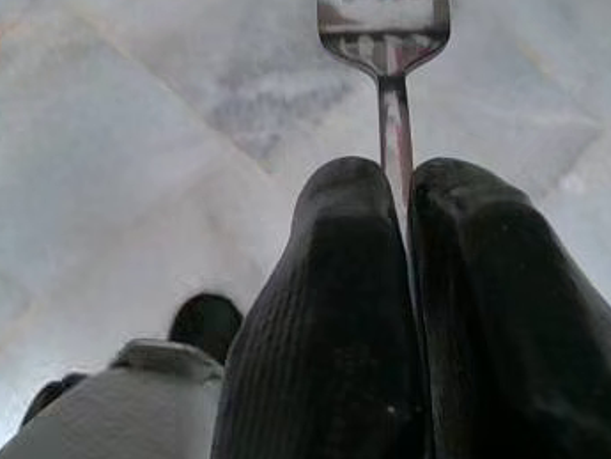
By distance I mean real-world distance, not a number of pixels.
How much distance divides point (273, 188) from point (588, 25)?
0.330m

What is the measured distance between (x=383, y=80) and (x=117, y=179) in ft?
1.808

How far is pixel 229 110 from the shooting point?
0.646 metres

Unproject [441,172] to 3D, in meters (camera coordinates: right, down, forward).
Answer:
(0.018, -0.007, 0.094)

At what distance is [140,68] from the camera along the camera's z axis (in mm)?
646

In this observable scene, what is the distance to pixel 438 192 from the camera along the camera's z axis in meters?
0.085

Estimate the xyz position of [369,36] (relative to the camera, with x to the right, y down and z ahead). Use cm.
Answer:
(1.1, -3.2, 11.7)

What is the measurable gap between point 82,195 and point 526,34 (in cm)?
43.3

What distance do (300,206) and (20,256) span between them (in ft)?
1.952

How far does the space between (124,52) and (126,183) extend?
0.122 meters

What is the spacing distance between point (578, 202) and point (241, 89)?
1.058 ft

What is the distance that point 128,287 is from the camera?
0.630 m

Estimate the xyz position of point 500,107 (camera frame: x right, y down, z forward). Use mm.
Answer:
(178, -112, 652)

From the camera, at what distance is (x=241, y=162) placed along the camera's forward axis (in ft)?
2.110

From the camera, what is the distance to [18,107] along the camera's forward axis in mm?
640

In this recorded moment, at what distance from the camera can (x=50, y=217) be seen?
0.633m

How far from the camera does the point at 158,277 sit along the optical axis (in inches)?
24.89

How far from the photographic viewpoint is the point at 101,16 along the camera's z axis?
648mm
